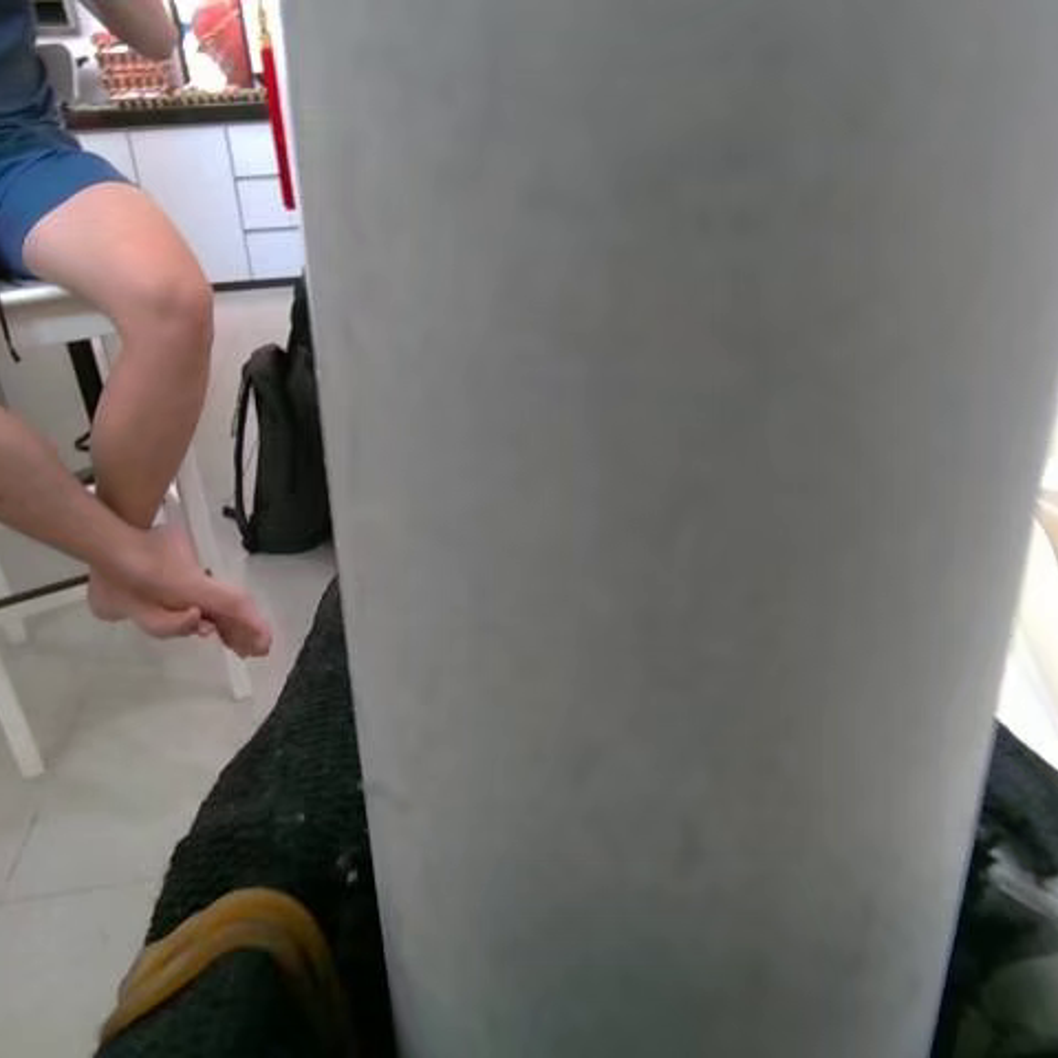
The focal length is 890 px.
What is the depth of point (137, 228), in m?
0.89
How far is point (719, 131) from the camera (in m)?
0.04
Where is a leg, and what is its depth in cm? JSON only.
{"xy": [106, 243], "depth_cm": 87.8}
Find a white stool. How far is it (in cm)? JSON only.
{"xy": [47, 318], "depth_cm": 94.5}
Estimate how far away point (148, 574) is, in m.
0.95
